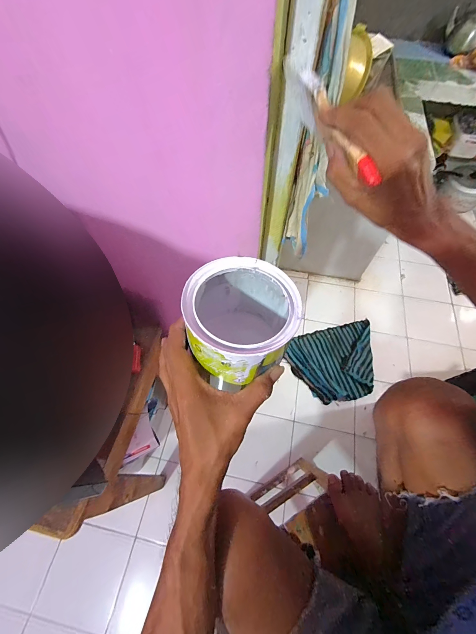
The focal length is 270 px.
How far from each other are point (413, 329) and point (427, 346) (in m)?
0.118

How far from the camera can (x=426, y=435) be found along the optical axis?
0.323 m

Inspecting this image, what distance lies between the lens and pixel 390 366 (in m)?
1.476

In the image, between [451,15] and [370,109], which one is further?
[451,15]

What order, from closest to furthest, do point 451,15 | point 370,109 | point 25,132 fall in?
point 370,109 < point 25,132 < point 451,15

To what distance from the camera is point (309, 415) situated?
1353mm

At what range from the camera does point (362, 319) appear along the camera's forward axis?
1.599 metres

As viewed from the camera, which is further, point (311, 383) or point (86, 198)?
point (311, 383)

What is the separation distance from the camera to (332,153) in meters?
0.262

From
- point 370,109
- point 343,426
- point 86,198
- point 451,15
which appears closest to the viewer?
point 370,109

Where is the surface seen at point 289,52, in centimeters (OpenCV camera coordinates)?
(5.6, -28.4, 29.4)

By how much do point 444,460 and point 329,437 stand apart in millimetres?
1090

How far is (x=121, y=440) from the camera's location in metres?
0.714

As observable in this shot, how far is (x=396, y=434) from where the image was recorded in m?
0.355

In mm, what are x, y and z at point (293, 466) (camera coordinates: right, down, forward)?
(259, 689, 1237)

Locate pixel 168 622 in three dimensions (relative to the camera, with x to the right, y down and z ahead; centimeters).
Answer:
(-5.6, 24.8, 21.6)

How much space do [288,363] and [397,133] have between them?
1.321 m

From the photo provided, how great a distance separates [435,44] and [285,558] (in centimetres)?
253.8

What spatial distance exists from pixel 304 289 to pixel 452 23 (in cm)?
165.4

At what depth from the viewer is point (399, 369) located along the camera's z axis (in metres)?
1.465

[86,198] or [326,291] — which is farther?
[326,291]

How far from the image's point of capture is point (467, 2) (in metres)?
1.435

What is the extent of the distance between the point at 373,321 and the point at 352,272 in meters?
0.353
